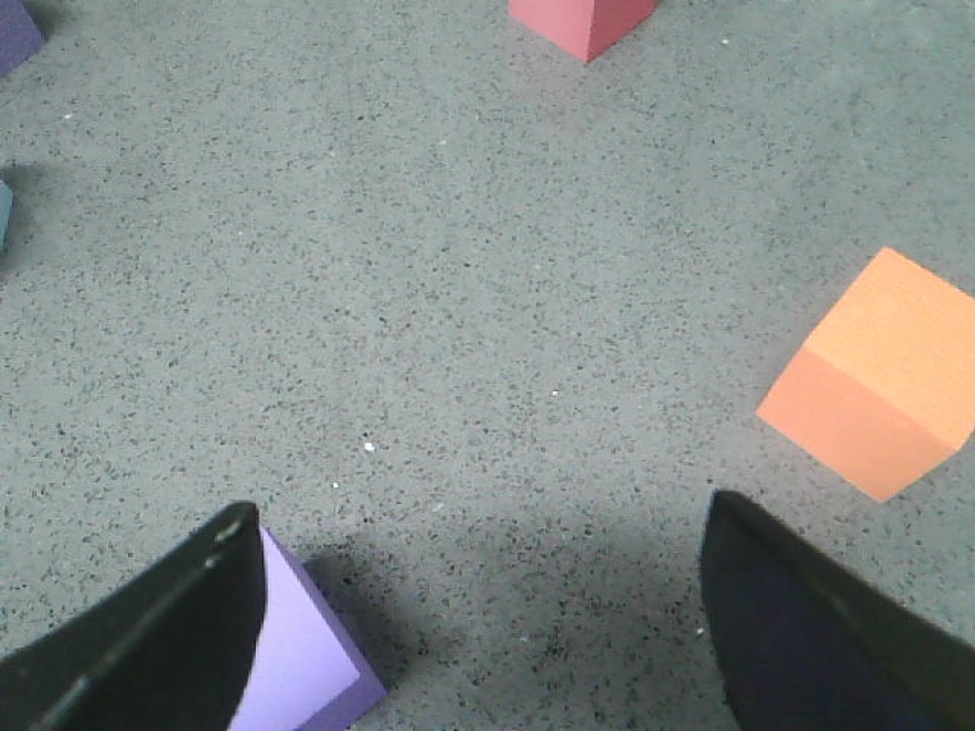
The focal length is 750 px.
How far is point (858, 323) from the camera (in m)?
0.28
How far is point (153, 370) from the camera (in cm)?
33.9
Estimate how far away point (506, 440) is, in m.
0.32
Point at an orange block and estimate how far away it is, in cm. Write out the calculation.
Location: (875, 395)
Edge pixels: (831, 466), (958, 290)
Size in pixels = sqrt((958 - 831)^2 + (466 - 290)^2) = 217 px
True size: about 8.2 cm
Depth = focal length * true size / size in pixels = 750 * 8.2 / 217 = 28.3 cm
